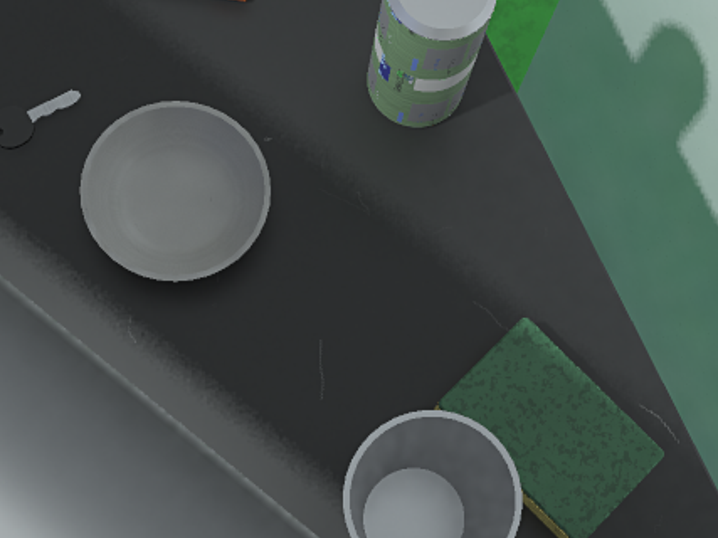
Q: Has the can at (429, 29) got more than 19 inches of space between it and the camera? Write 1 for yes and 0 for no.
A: 1
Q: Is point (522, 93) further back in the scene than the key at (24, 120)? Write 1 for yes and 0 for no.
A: 1
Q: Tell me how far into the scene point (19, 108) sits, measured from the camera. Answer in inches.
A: 35.2
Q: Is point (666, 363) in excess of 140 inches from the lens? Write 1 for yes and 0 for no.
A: 0
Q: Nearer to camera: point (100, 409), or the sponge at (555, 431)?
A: point (100, 409)
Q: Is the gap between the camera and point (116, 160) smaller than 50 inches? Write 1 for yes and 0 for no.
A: 1
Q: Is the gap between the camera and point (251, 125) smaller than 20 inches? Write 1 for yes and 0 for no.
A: 0
